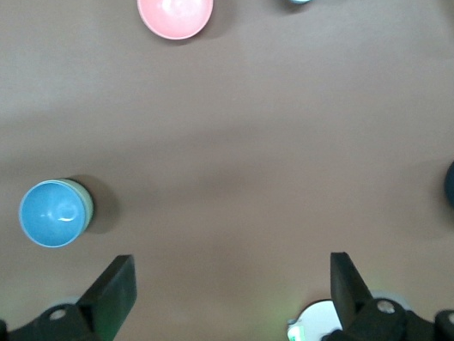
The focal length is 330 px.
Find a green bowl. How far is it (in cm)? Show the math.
Location: (87, 202)
Edge pixels: (37, 185), (75, 238)
Apparent size = sqrt((75 - 37)^2 + (238 - 185)^2) = 65 px
Real size: about 13.9 cm
Depth = focal length * real size / apparent size = 330 * 13.9 / 65 = 70.6 cm
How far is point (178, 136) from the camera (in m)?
0.696
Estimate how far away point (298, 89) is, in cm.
65.8
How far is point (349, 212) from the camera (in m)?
0.702
